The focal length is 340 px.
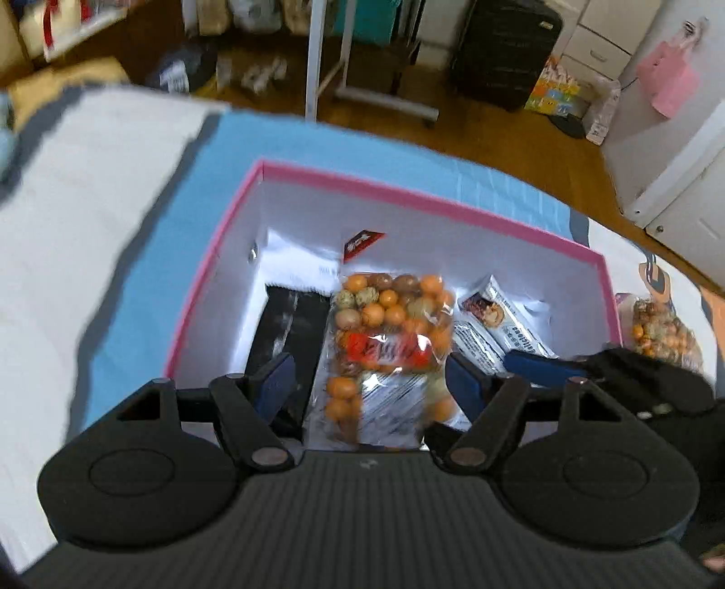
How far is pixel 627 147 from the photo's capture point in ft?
3.522

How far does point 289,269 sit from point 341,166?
0.497 ft

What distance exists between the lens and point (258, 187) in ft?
0.672

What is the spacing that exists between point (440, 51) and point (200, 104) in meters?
1.293

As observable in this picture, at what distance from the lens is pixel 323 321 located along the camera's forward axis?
25.0 centimetres

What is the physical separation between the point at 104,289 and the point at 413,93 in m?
1.270

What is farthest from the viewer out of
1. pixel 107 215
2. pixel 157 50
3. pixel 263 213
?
pixel 157 50

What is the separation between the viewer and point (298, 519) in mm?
44

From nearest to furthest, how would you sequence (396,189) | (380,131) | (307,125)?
(396,189) → (307,125) → (380,131)

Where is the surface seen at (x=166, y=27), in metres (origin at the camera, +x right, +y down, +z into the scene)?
(-0.565, -0.718, 0.618)

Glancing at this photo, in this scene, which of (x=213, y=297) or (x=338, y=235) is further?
(x=338, y=235)

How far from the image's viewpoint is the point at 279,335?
242 millimetres

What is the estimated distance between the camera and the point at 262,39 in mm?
1174

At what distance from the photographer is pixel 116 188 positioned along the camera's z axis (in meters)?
0.303

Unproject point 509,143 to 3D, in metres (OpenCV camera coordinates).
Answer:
(0.543, -0.530, 1.137)

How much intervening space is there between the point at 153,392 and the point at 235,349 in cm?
15.7

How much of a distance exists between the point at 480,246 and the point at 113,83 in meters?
0.793

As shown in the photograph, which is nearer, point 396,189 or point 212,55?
point 396,189

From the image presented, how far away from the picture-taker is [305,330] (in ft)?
0.806

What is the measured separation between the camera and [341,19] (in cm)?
93.8

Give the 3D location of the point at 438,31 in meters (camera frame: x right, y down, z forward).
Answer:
(0.309, -1.083, 1.141)

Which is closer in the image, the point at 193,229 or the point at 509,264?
the point at 509,264

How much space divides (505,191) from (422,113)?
0.826 m
